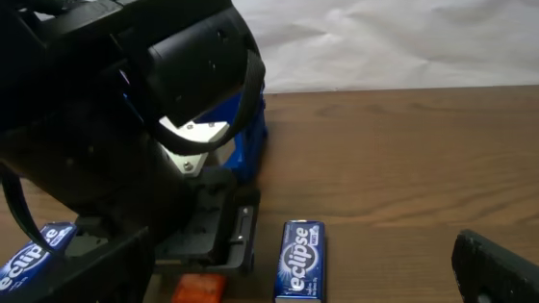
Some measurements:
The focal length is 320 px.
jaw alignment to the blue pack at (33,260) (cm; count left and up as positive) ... 24.3, -15.6
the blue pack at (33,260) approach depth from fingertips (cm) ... 11.2
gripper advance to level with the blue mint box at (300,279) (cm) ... 8.8
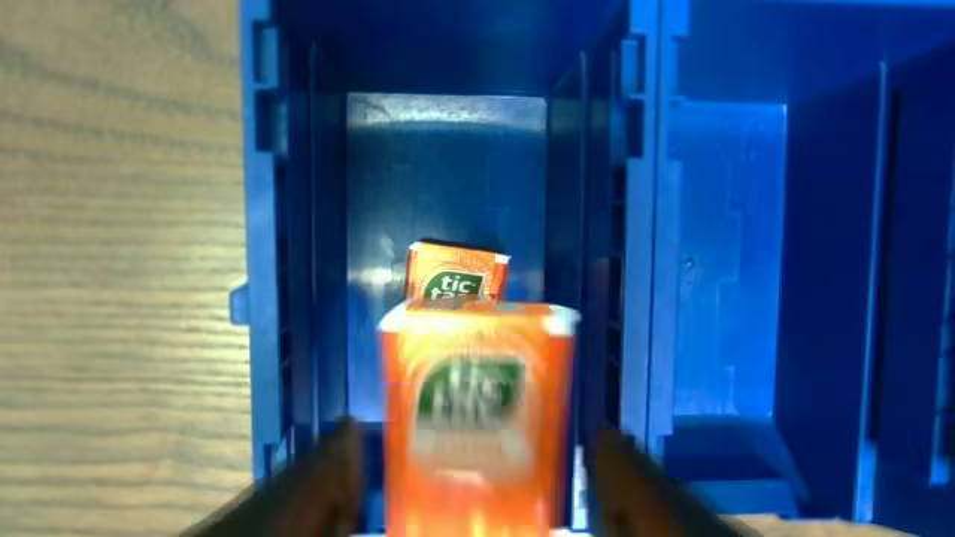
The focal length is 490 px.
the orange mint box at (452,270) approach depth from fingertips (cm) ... 8.6
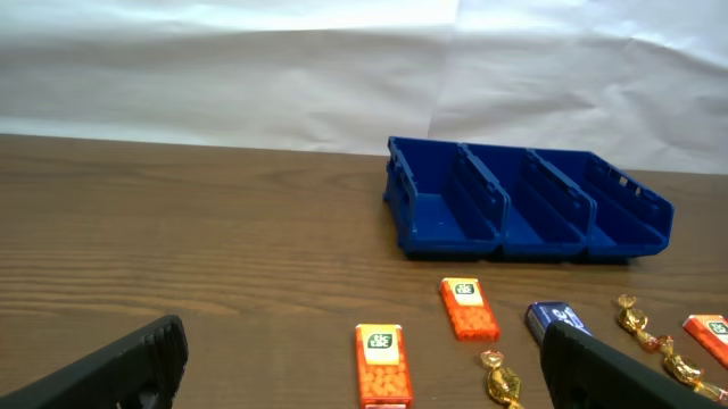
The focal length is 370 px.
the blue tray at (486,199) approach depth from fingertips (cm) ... 30.1
